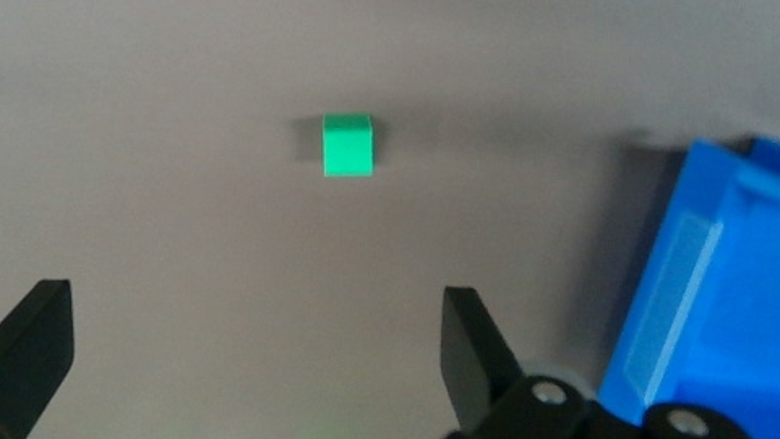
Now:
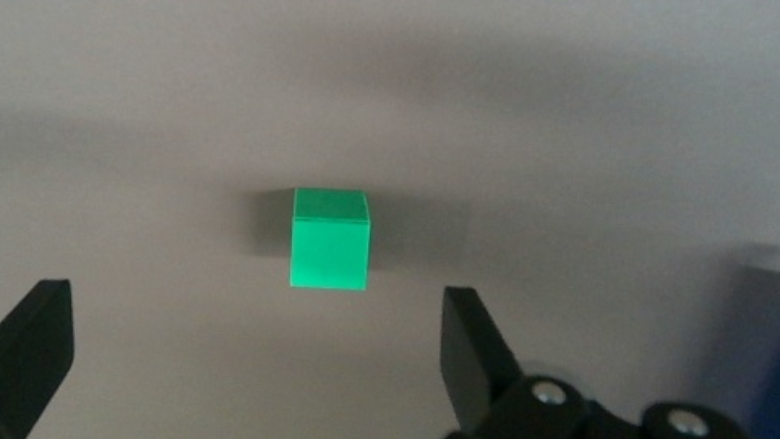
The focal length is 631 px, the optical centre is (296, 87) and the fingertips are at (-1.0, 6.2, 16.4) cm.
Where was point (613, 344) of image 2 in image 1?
[541, 204]
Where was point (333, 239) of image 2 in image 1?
[349, 142]
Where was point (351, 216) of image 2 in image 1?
[359, 127]
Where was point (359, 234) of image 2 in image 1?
[365, 138]
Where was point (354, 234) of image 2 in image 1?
[362, 138]
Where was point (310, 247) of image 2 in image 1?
[334, 147]
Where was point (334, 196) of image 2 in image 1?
[349, 116]
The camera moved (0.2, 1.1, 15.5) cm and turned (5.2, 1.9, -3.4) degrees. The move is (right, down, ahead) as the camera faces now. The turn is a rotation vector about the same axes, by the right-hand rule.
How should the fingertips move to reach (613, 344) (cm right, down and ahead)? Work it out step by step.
Match in image 1: (541, 204)
Lens distortion: small
Without the rotation = (541, 204) rotated by (-5.2, -1.9, 3.4) degrees = (513, 277)
Shift in x = 513 - 613 = -100 px
Pixels from centre = 513 - 296 = 217 px
Depth = (focal length * move right - pixels from centre * move ahead) / shift = (631 * 0.2 - 217 * 15.5) / (-100) = (126.2 - 3363.5) / (-100) = -3237.3 / (-100) = 32.4 cm
Right of the camera ≈ 16.5 cm
Down from the camera ≈ 13.3 cm
From the fingertips = (right, down, depth) - fingertips = (16.5, 13.3, 32.4) - (-1.0, 6.2, 16.4) = (17.5, 7.1, 16.0) cm
Between the fingers? no
